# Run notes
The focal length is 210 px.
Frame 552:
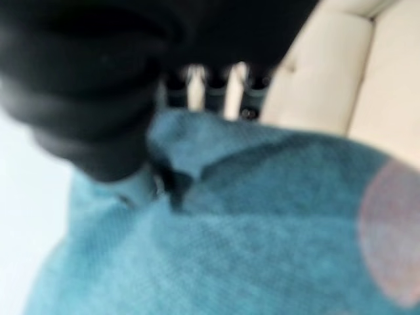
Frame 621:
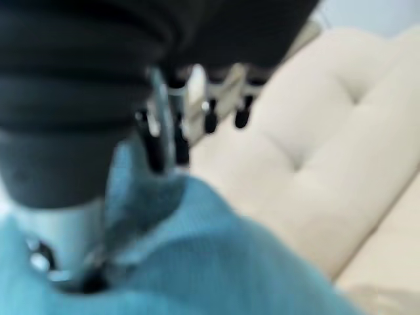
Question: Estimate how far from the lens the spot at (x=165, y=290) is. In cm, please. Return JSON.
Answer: {"answer_cm": 6.6}

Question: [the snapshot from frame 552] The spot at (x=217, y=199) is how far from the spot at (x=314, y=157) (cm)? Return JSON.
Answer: {"answer_cm": 4.7}

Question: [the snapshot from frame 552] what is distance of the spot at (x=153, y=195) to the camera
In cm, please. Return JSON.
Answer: {"answer_cm": 9.6}

